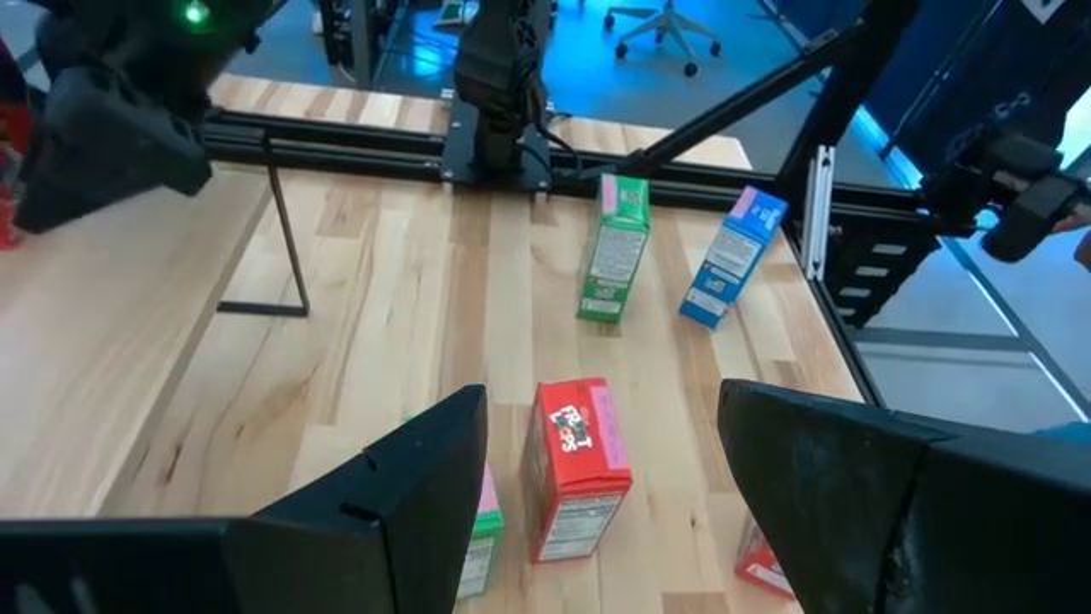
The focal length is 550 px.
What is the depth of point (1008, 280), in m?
2.533
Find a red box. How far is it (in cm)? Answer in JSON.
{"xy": [577, 474], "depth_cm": 30.2}
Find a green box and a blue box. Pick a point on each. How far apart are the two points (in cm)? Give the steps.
Green box: at (619, 232), depth ≈ 46.1 cm
Blue box: at (747, 231), depth ≈ 48.5 cm
Gap in the image plane ≈ 11.6 cm
Depth gap = 48.5 - 46.1 = 2.4 cm
Total distance = sqrt(gap in the image plane^2 + depth gap^2) = sqrt(11.6^2 + 2.4^2) = 11.8 cm
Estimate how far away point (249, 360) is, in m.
0.454
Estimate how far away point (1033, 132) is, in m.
0.637
